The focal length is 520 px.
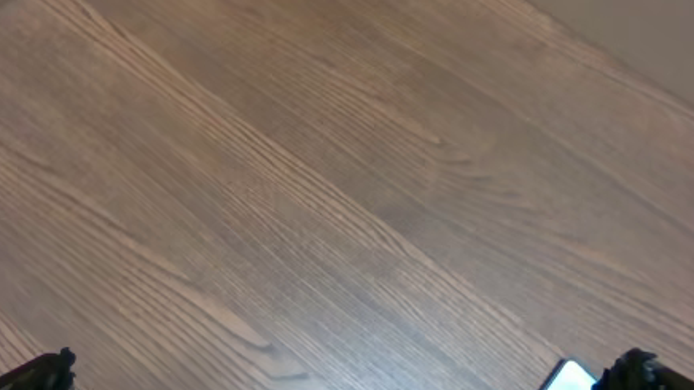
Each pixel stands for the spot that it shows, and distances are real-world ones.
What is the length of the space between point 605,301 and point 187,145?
1.477ft

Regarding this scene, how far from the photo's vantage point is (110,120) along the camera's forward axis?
0.52 metres

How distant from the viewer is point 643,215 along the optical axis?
577 mm

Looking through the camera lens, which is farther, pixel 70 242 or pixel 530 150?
pixel 530 150

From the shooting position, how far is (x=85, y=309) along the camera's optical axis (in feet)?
1.44

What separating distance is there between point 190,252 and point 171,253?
1.7 centimetres

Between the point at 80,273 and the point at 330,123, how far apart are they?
0.28 metres

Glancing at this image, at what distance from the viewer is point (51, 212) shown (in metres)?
0.47

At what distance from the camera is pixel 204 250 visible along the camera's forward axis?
0.48 m

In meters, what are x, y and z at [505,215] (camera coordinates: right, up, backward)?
(0.164, -0.022, -0.547)

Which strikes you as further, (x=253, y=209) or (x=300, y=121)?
(x=300, y=121)

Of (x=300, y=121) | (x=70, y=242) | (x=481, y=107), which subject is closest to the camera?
(x=70, y=242)

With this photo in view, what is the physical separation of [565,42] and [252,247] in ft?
1.54

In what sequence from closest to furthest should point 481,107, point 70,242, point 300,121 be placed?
point 70,242, point 300,121, point 481,107

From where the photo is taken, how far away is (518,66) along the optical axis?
0.63m

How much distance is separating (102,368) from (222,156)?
0.22m

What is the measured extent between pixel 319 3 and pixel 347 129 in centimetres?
17.5

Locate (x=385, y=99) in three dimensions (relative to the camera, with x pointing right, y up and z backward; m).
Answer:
(0.043, 0.106, -0.581)

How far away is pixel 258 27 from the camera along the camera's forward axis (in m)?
0.59

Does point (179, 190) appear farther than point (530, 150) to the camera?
No

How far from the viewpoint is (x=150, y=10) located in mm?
577

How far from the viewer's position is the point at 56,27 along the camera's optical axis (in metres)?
0.55

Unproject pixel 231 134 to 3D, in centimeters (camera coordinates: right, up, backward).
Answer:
(-12.0, 6.2, -53.1)
